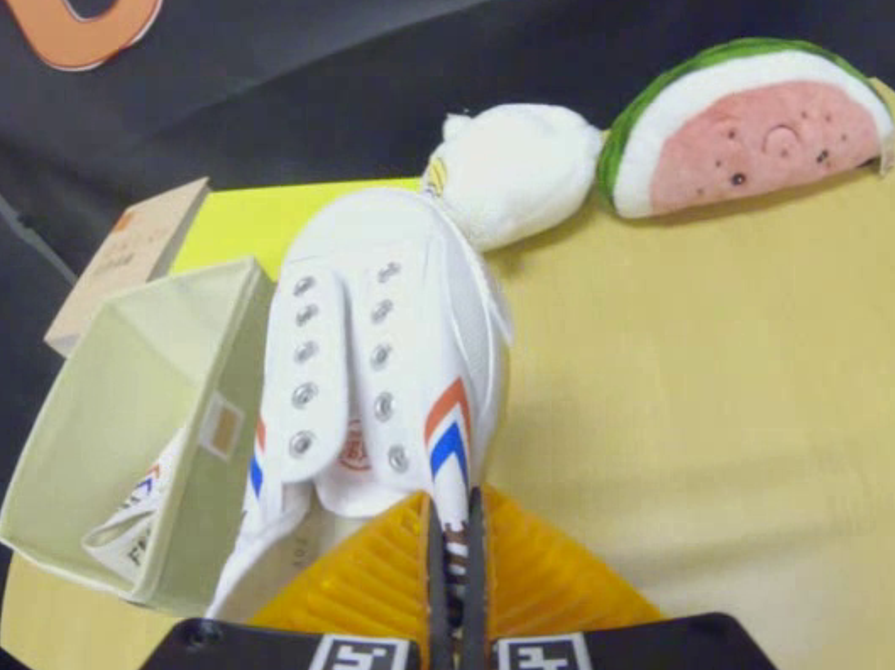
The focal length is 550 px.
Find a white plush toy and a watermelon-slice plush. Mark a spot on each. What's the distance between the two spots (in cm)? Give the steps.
White plush toy: pixel (506, 178), depth ≈ 48.1 cm
Watermelon-slice plush: pixel (762, 119), depth ≈ 40.4 cm
Gap across the image ≈ 22.7 cm
Depth gap = 48.1 - 40.4 = 7.7 cm
Total distance = √(gap across the image² + depth gap²) = √(22.7² + 7.7²) = 24.0 cm
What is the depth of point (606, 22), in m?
0.649
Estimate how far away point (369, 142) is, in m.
0.773
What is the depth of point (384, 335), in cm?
16.3
